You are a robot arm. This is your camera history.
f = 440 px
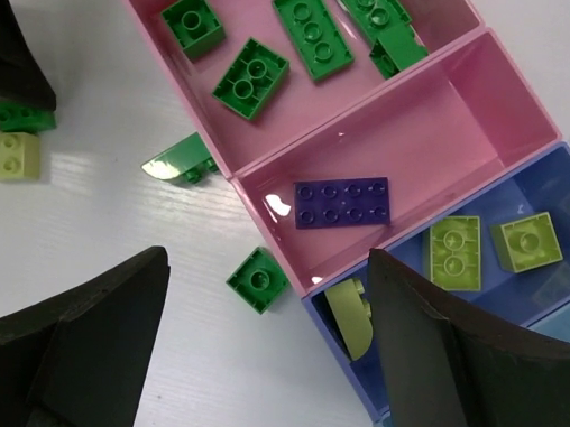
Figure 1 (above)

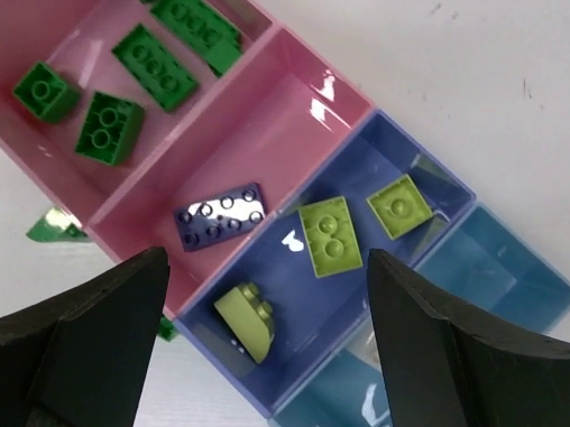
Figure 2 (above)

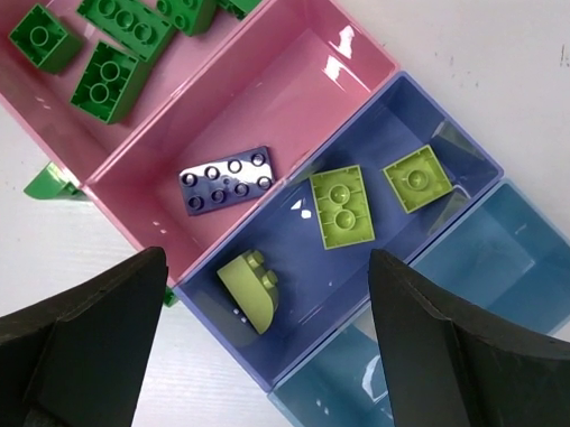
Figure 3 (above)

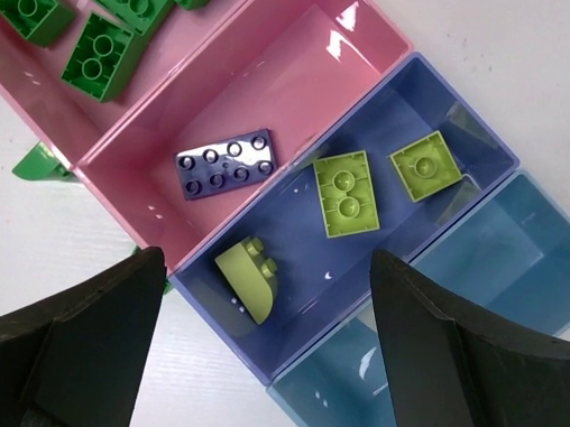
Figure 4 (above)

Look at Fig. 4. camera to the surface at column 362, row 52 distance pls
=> 0.271 meters
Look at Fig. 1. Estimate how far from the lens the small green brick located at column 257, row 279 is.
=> 0.289 meters
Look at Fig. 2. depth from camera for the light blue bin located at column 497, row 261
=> 0.296 meters
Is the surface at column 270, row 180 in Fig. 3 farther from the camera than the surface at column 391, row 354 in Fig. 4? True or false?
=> true
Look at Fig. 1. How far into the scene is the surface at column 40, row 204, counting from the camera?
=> 0.314 meters
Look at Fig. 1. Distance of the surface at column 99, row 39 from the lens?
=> 0.318 meters
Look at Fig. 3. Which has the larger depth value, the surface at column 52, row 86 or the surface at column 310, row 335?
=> the surface at column 52, row 86
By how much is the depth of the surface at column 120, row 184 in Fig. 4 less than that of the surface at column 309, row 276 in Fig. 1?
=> 0.039 meters
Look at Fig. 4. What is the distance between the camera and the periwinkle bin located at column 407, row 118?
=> 0.273 meters
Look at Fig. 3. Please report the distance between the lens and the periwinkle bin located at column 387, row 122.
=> 0.286 meters
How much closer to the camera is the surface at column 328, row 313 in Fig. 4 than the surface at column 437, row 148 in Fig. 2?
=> 0.072 meters
